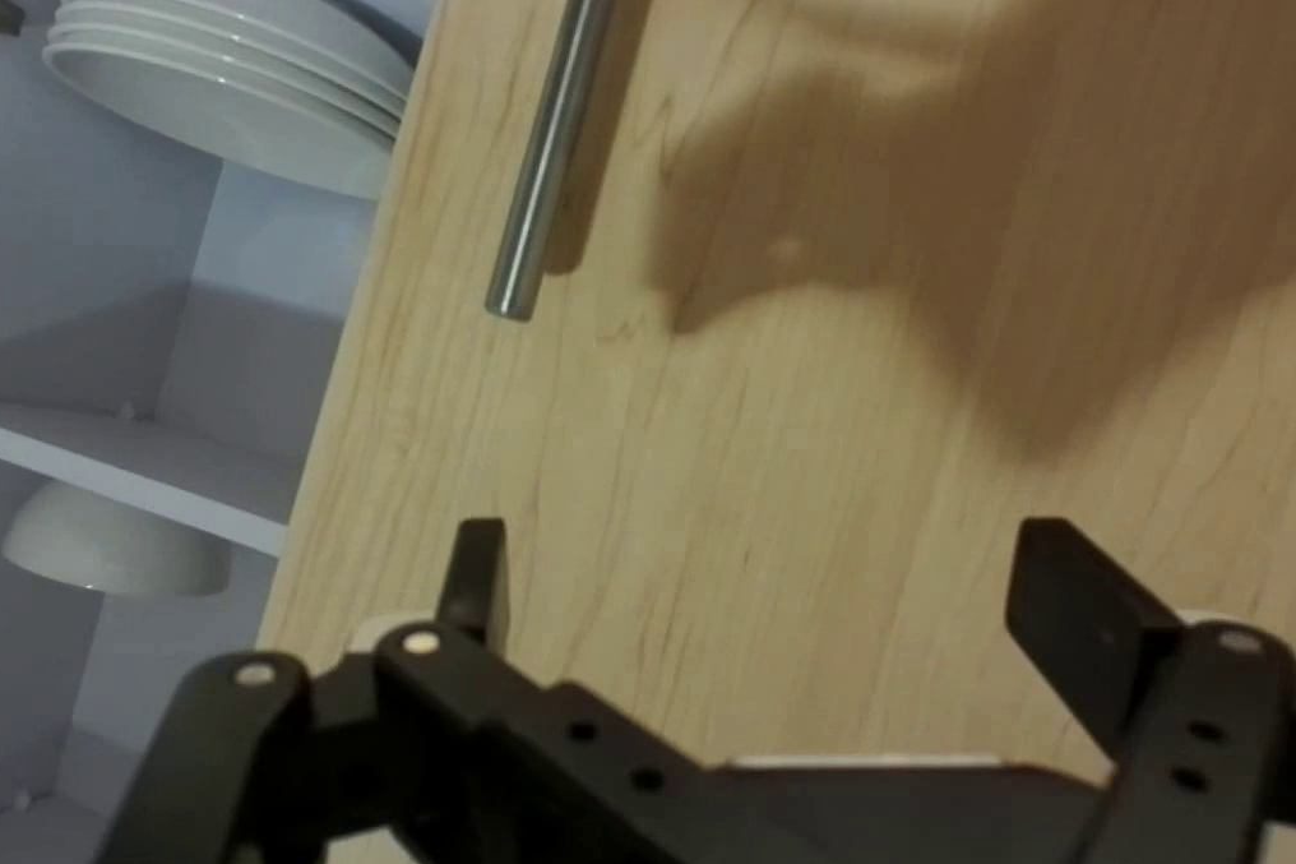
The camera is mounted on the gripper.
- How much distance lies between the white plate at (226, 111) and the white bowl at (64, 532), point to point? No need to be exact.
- 272 mm
